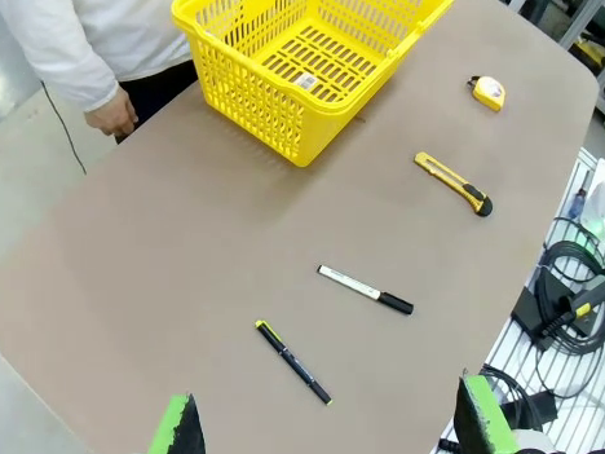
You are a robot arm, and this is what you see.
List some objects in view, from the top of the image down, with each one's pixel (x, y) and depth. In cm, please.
- yellow tape measure: [488, 91], 75.5 cm
- yellow utility knife: [480, 202], 67.5 cm
- white marker: [391, 300], 60.1 cm
- black pen: [268, 333], 56.3 cm

